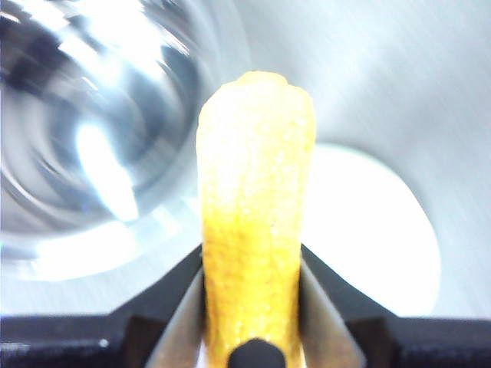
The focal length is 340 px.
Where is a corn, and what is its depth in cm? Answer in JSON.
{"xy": [253, 222], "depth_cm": 9.6}
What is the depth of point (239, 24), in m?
0.352
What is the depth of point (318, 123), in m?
0.349
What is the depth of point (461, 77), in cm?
35.1
